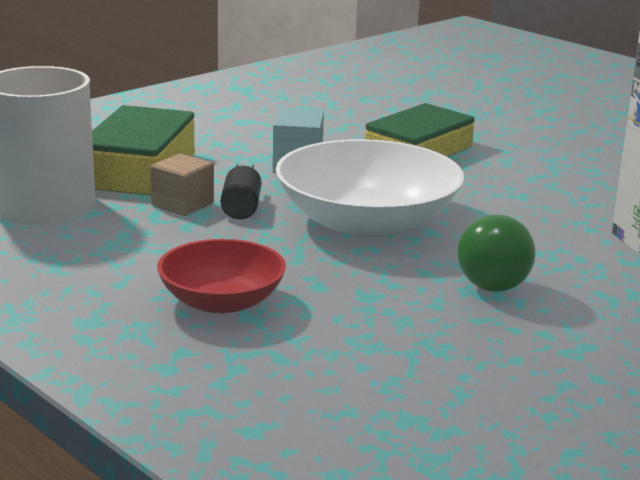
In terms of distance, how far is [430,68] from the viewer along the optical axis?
133.5 cm

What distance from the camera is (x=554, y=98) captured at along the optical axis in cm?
124.5

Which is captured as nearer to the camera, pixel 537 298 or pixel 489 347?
pixel 489 347

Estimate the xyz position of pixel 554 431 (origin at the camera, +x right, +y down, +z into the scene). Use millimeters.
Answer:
(131, 107, 671)

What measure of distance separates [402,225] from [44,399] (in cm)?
30.6

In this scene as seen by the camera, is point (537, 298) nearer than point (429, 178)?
Yes

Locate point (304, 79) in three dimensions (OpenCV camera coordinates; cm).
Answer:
(-1.7, -17.1, 128.2)

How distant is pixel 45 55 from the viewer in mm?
4314

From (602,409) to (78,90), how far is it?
0.45 meters

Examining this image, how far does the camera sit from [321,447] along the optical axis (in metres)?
0.65

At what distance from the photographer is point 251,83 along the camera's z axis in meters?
1.26

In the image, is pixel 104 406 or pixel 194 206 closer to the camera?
pixel 104 406

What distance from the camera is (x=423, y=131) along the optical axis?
1045 millimetres

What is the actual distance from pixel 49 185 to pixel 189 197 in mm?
106

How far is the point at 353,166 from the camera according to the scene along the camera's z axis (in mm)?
981

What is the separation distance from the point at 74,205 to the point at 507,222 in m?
0.33

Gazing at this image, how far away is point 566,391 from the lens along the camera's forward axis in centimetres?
71.1
